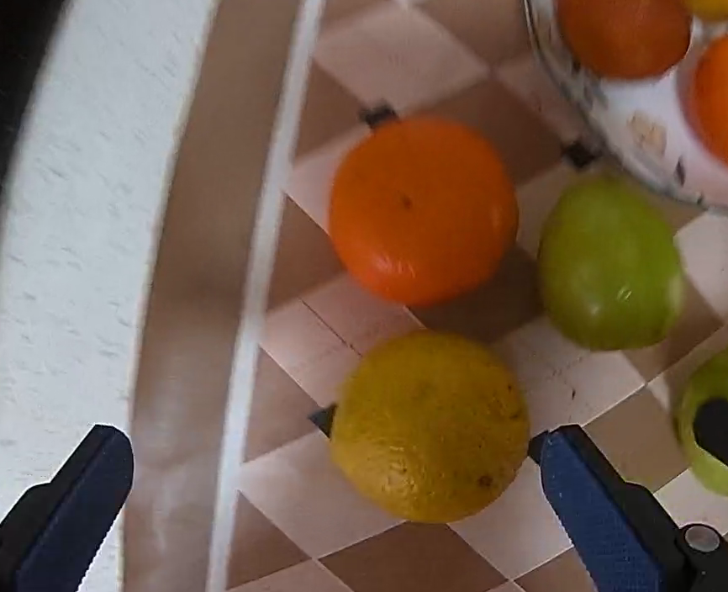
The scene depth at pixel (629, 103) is 18.4 cm.
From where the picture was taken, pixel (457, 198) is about 14.8 cm away.
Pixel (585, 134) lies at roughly 19.3 cm from the camera.
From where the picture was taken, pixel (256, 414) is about 18.9 cm away.
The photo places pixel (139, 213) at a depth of 19.4 cm.
